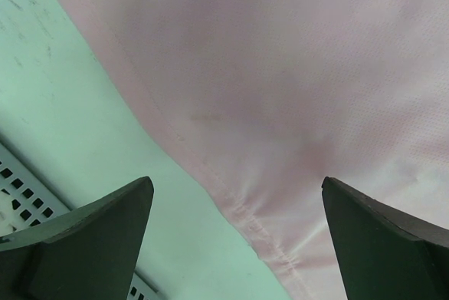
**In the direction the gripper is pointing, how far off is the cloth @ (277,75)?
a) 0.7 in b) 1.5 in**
b) 1.5 in

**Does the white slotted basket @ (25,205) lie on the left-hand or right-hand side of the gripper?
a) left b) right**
a) left

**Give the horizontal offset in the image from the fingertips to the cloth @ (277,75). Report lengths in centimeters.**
Right 2.0 cm

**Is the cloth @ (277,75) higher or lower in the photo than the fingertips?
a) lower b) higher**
b) higher

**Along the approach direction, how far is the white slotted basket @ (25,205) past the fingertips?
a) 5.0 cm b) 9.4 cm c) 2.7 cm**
c) 2.7 cm

